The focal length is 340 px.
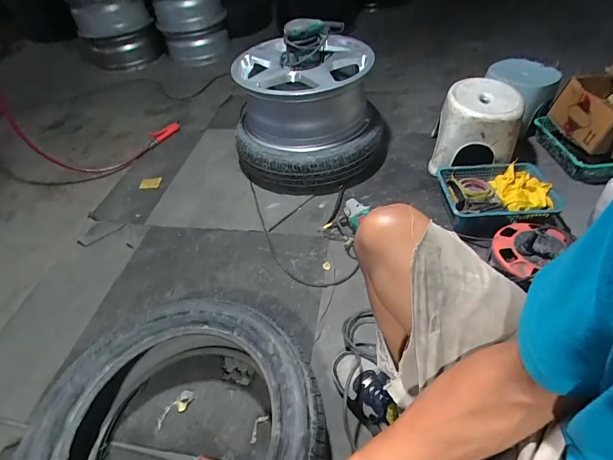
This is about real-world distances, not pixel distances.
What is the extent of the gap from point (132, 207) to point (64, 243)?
27.1 centimetres

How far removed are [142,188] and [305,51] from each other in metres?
0.798

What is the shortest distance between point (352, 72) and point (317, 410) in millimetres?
1043

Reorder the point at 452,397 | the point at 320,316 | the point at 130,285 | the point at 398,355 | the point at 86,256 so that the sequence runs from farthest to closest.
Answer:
the point at 86,256 → the point at 130,285 → the point at 320,316 → the point at 398,355 → the point at 452,397

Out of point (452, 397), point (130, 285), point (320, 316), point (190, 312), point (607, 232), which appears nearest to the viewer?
point (607, 232)

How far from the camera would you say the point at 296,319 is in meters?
0.884

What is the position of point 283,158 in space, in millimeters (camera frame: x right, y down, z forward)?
(-77, -238, 1151)

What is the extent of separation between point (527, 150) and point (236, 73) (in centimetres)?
108.6

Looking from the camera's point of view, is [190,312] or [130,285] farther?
[130,285]

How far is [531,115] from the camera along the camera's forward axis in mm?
1201

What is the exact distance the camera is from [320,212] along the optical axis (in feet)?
3.773

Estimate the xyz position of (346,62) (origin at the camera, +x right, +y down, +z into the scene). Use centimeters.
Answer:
(13.0, -55.2, 113.3)

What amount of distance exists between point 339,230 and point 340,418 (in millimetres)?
526

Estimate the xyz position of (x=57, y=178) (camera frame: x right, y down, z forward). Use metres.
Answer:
(-1.040, -0.216, 1.439)

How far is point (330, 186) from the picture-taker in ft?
3.925

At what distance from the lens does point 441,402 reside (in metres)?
0.374

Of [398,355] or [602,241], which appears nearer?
[602,241]

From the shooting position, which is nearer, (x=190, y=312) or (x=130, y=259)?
(x=190, y=312)

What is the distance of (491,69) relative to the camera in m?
1.156

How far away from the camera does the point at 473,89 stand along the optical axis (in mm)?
1074

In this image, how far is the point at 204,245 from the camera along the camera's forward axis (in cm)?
110.1

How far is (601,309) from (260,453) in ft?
2.186

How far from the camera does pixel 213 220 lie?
1.138m
